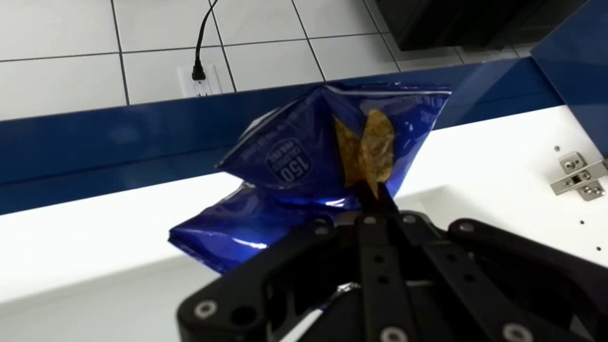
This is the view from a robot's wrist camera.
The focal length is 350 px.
Question: What is the distance between the camera and the surface at <419, 304>? In inches, please. Digits only.
Answer: 3.5

Question: What distance separates the blue chip packet @ <294, 161> from the surface at <43, 86>? In inches, please. Digits only.
Answer: 56.0

Question: Which is the closer of the two, the blue chip packet @ <294, 161> or the surface at <407, 305>?
Answer: surface at <407, 305>

Question: In this picture, how far from the camera is the surface at <380, 224>? In inches, please. Digits only.
Answer: 4.9

Question: How far from the surface at <384, 290> is the surface at <380, 224>? In inches, please. Digits only.
Answer: 1.6

Question: What's the range from the camera to the surface at <43, 86>? In inches, please. Digits only.
Answer: 47.5

Question: closer one? the surface at <422, 221> / the surface at <384, 290>
Answer: surface at <384, 290>

Question: How far off is the surface at <357, 18> from whoever took this picture? In inches, please. Digits only.
Answer: 66.9

